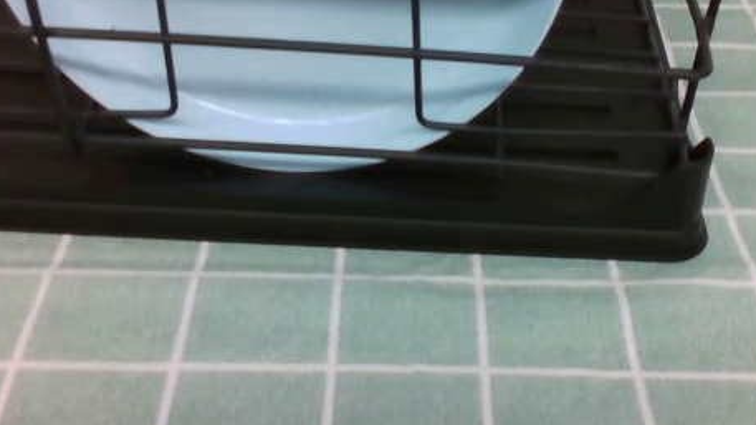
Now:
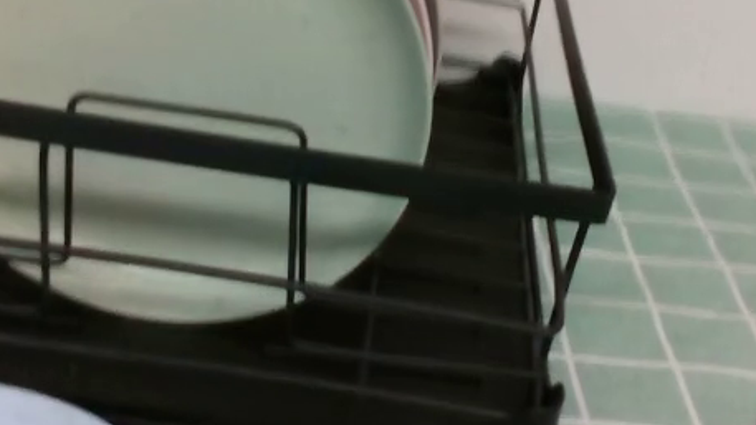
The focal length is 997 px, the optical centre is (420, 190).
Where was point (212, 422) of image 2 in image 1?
[335, 226]
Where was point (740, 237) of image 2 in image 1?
out of view
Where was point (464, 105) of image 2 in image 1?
out of view
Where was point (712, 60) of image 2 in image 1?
out of view
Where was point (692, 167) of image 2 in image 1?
out of view
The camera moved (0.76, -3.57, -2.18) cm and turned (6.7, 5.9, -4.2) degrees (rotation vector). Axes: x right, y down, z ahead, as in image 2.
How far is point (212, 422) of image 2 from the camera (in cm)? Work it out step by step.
In image 1: (335, 226)
Lens distortion: small
Without the rotation = (335, 226) rotated by (-6.7, -5.9, 4.2) degrees = (222, 335)
Disparity in y = 335 − 422 = -87 px
Pixels from centre = 335 − 190 = 145 px
Depth = (focal length × move down − pixels from centre × move ahead) / disparity = (997 × (-3.57) − 145 × (-2.18)) / (-87) = (-3559.29 − (-316.1)) / (-87) = -3243.19 / (-87) = 37.3 cm
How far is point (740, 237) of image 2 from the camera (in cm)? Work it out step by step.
In image 1: out of view, so can't triangulate
Depth ≈ 55.5 cm
